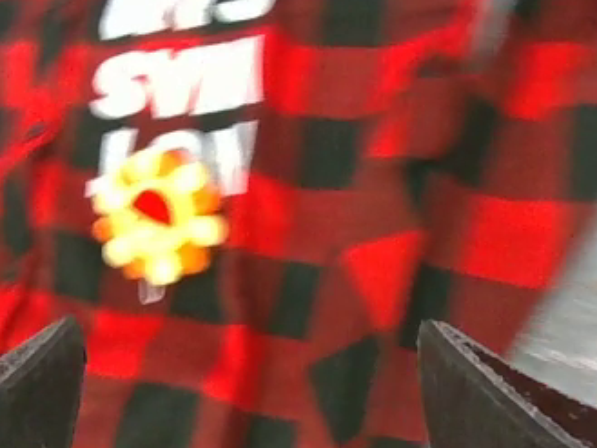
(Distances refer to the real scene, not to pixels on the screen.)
Prompt: Estimate the distance that separates the point at x=88, y=312 and the point at x=122, y=296. Roughly is fine.
Response: 21 mm

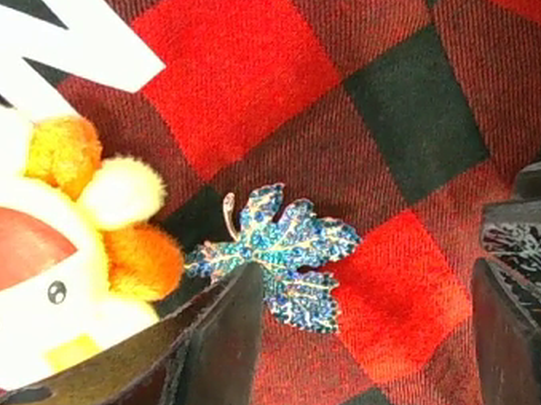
Prompt: Estimate the distance that separates the point at x=347, y=45 and the point at x=404, y=82. Roughly is fine.
Response: 16 mm

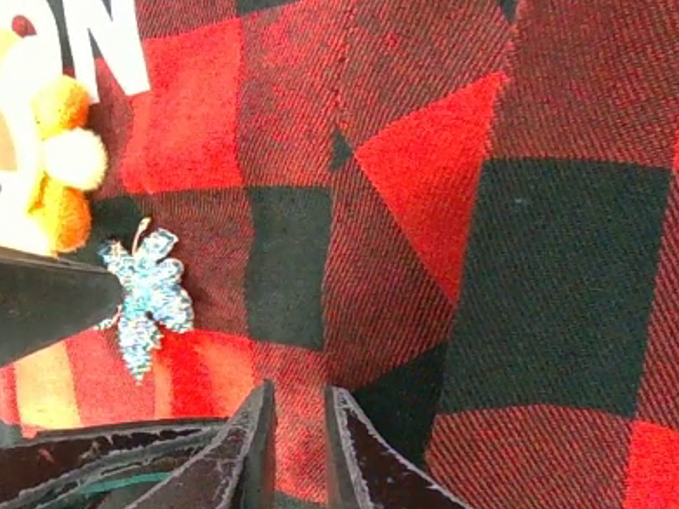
Prompt: Estimate the distance that separates the point at x=224, y=344 and the point at x=587, y=211.
1. 92 mm 2. 46 mm
Response: 1.

